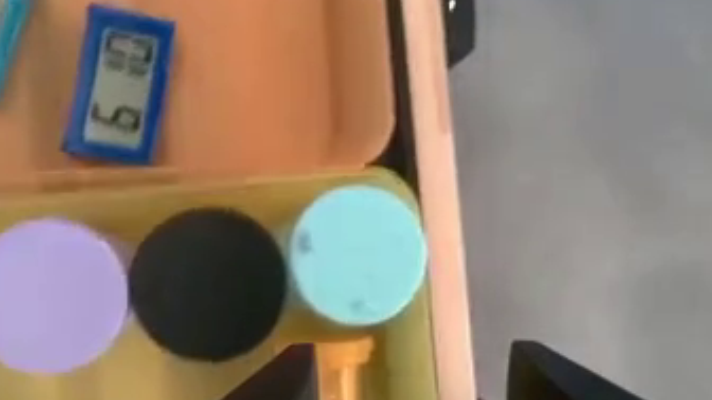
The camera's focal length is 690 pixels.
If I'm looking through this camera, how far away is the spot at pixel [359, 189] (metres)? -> It's about 0.215 metres away.
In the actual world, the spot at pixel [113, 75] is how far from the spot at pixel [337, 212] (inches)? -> approx 5.1 inches
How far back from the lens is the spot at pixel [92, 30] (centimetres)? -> 28.3 centimetres or so.
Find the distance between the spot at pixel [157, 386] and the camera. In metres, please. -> I'd estimate 0.289 metres.
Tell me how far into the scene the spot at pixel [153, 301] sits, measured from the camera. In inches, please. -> It's roughly 7.7 inches from the lens.
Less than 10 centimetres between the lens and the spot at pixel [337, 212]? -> No.
